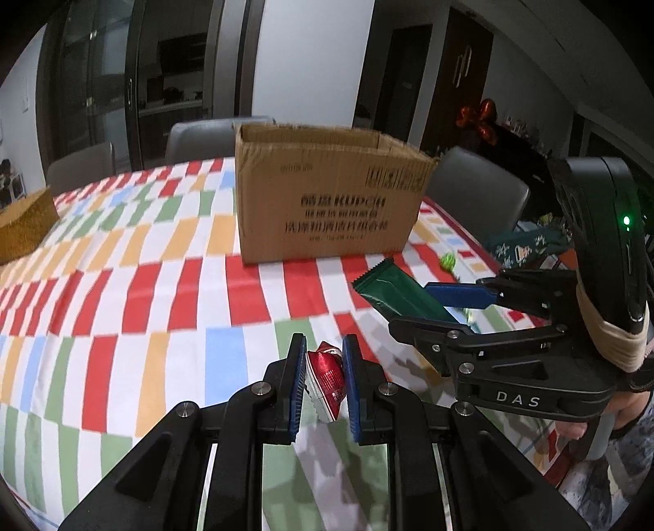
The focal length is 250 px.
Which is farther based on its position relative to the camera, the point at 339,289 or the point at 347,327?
the point at 339,289

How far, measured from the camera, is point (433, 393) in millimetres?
210

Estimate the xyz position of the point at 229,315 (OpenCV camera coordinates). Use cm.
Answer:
(-9.9, 3.9, 24.9)

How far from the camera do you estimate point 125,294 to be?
240mm

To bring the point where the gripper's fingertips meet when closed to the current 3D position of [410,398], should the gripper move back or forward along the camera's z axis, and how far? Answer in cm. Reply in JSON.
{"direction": "back", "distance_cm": 5.9}

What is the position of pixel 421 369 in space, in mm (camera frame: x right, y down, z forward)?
(99, 92, 230)

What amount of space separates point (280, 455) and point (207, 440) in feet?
0.420

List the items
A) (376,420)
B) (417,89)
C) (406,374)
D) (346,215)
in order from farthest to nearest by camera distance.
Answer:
(417,89)
(346,215)
(406,374)
(376,420)

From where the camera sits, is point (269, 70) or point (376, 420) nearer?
point (376, 420)

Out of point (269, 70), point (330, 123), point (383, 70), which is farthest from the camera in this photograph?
point (383, 70)

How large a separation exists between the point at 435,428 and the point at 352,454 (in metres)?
0.139

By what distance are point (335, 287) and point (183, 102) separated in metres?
3.401

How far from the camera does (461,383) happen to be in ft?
0.285

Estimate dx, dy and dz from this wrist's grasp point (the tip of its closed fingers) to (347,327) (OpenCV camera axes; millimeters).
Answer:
(25, 17, 129)

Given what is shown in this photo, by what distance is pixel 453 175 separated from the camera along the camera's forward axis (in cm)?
77.6

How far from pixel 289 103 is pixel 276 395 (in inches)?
57.67

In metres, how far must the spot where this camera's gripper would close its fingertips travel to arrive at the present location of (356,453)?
0.114

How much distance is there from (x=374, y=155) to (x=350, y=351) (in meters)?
0.215

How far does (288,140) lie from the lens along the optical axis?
1.094ft

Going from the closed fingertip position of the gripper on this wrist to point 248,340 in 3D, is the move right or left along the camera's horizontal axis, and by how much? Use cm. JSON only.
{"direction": "left", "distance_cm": 7.3}

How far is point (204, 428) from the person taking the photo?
0.199ft

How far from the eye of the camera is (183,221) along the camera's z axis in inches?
14.31

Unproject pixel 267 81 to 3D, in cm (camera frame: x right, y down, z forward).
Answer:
(-30.0, -104.1, 101.0)

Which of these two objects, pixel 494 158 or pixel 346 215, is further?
pixel 494 158

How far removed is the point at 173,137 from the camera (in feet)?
1.987

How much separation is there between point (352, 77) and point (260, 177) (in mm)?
1369

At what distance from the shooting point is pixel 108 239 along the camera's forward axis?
30.7cm
